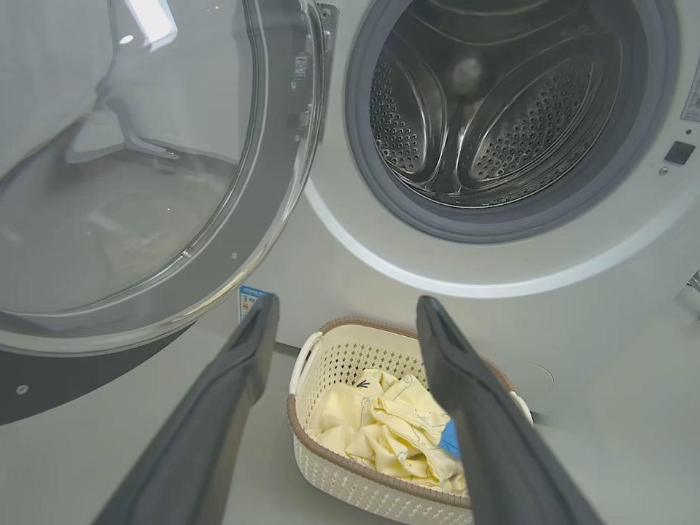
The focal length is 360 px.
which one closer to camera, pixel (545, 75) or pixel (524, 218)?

pixel (524, 218)

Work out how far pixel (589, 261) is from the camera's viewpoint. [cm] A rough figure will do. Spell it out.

forty-five centimetres

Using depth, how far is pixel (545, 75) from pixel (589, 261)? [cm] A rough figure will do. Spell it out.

thirty-seven centimetres

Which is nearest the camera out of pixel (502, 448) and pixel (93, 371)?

pixel (502, 448)

